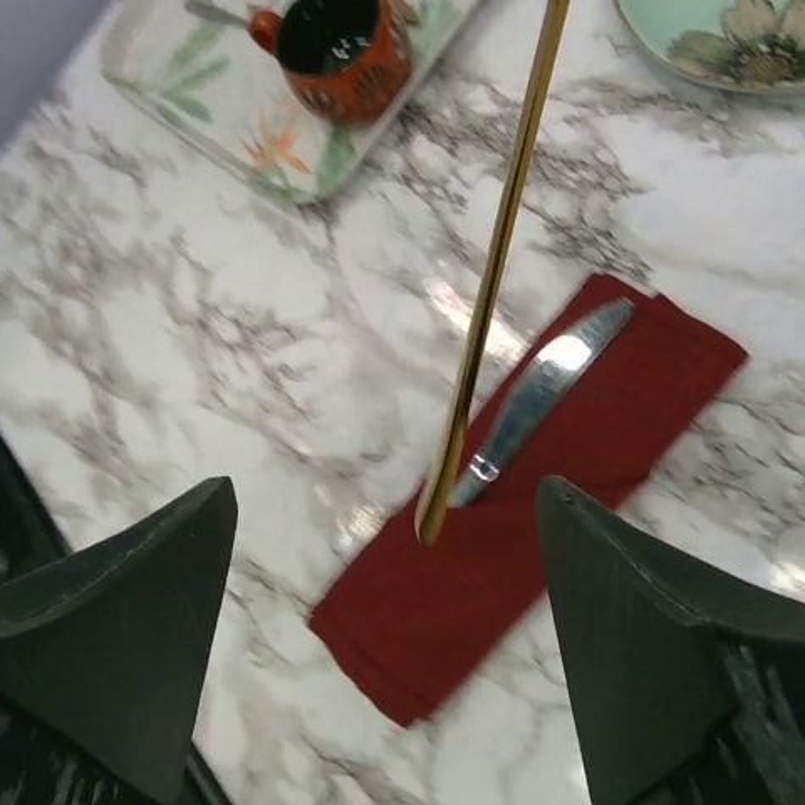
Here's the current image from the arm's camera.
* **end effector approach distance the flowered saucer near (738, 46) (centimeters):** 29.3
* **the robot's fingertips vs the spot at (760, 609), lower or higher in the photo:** higher
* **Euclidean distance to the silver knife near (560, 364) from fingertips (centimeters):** 21.5
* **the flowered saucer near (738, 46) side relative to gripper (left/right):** right
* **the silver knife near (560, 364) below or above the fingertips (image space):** above
